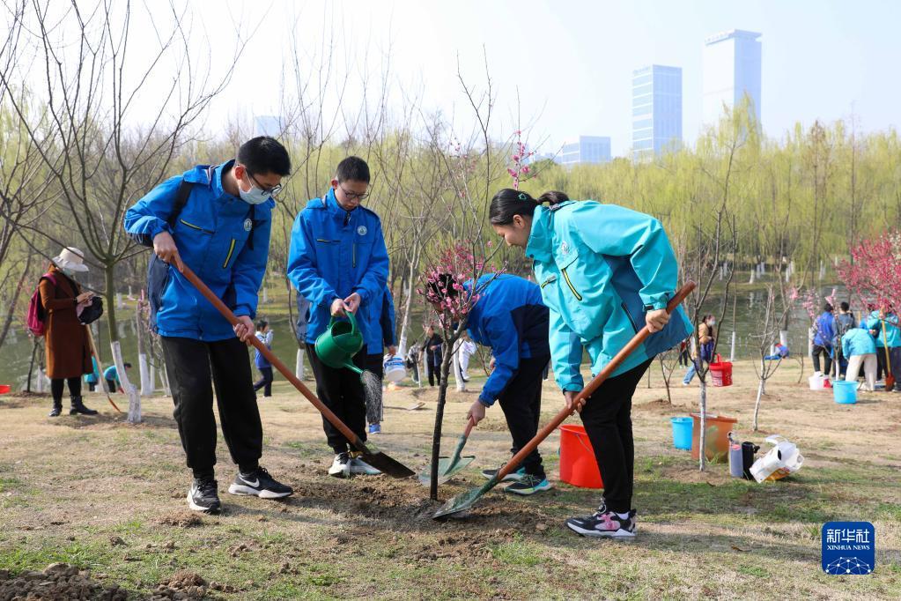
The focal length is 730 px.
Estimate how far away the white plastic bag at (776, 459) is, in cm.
435.2
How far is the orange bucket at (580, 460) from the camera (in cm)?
428.5
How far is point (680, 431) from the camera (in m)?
5.512
